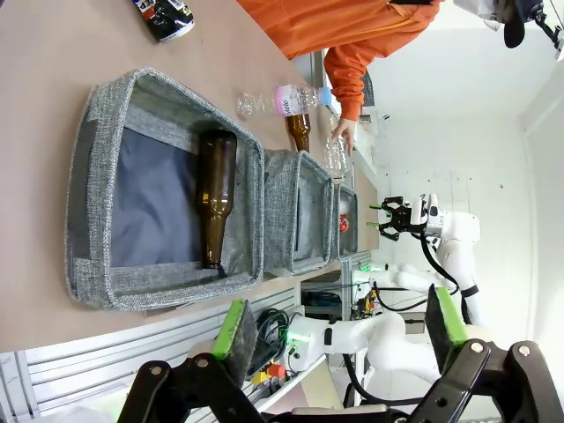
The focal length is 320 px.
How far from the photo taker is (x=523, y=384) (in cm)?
7.1

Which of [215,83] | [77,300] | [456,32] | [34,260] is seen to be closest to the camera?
[34,260]

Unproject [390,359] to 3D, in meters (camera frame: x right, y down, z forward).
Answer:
(0.318, 0.417, 0.833)

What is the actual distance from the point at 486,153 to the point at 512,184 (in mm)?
477

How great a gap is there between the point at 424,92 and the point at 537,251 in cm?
214.7

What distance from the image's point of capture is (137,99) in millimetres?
325

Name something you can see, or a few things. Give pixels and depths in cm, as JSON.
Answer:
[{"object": "dark can", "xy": [165, 13], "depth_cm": 33.0}]

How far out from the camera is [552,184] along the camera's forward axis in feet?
7.86

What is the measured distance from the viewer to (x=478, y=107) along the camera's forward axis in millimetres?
2970

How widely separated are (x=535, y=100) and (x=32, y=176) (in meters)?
3.95

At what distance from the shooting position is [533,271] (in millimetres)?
2750

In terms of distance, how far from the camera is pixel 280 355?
0.95m

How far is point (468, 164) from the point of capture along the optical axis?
322.5cm

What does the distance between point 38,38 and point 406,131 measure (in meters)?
3.84

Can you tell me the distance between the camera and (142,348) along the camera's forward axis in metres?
0.51

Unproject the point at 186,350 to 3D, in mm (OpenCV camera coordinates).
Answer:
(-204, 286, 622)

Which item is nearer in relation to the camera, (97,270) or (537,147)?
(97,270)

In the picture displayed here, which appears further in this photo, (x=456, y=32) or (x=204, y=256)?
(x=456, y=32)
